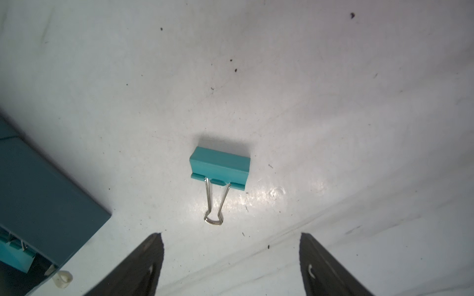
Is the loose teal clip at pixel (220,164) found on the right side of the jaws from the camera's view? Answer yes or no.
No.
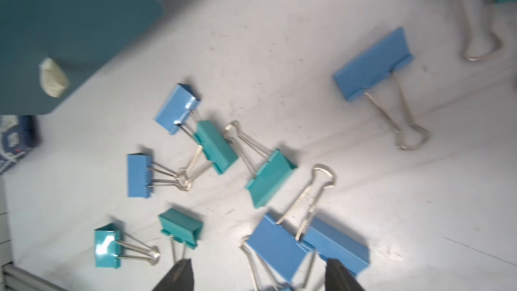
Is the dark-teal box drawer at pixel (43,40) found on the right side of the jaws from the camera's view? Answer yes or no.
No.
